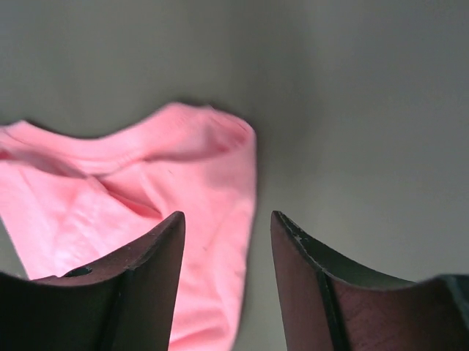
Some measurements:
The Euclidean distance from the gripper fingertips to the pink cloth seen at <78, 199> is 130 mm.
